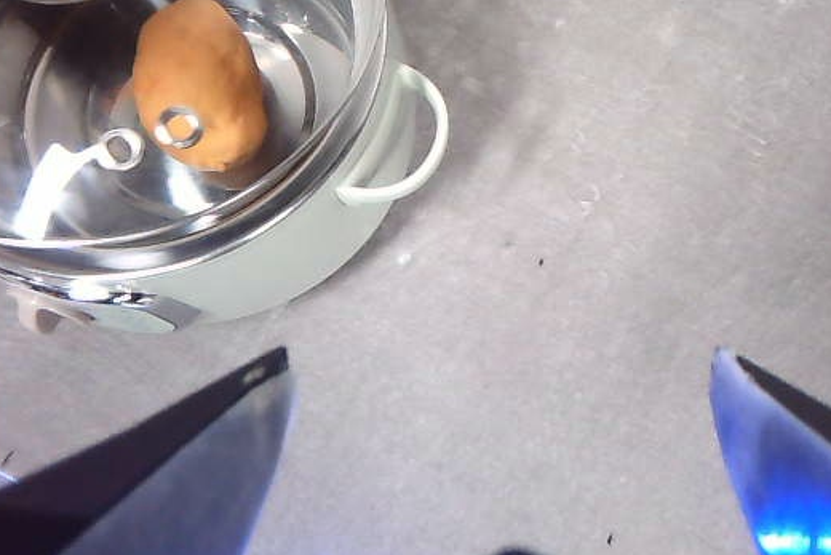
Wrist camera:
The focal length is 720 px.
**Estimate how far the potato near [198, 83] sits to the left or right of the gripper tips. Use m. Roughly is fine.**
0.15 m to the left

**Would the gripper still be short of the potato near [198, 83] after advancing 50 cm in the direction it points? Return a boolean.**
False

